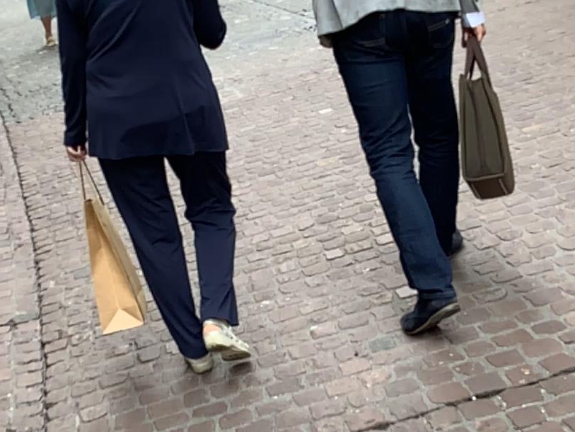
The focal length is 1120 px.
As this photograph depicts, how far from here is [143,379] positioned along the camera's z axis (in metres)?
3.56

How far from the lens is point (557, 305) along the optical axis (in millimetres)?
3362

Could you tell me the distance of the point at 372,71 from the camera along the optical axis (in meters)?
3.36

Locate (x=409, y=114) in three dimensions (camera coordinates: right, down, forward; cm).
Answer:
(36, -30, 338)

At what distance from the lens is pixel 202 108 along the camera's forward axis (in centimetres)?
320

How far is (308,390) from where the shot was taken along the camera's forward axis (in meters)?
3.23

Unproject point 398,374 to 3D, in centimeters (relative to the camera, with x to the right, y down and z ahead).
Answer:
(31, 45, 320)

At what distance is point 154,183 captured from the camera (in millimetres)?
3356

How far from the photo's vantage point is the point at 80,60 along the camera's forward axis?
10.5ft

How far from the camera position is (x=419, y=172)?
3397 mm

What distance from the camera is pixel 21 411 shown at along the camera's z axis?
11.6ft

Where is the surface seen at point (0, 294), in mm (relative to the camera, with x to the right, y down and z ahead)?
(-1197, 328, 4633)
